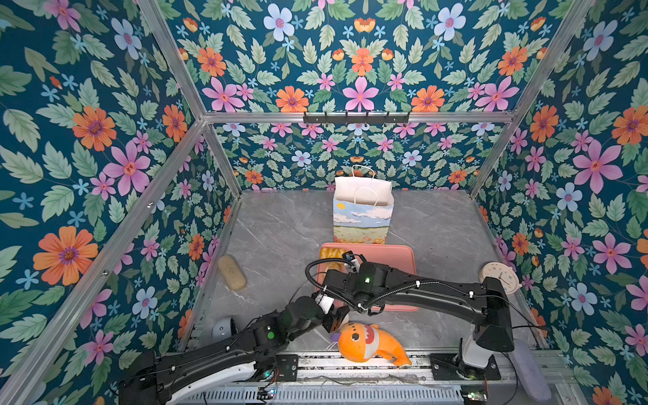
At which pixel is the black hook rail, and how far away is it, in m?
(307, 119), 0.936 m
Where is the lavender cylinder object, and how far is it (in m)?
(534, 382), 0.703 m
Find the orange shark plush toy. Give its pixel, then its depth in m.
(357, 342), 0.718 m
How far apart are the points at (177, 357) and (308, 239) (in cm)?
63.2
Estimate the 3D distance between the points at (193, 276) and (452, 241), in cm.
104.8
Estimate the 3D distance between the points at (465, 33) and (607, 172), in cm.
54.7
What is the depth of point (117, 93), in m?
0.62
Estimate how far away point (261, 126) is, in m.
1.00
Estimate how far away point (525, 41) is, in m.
0.77
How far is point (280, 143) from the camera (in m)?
1.06
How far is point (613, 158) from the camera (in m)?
0.62
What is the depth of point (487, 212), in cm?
116.6
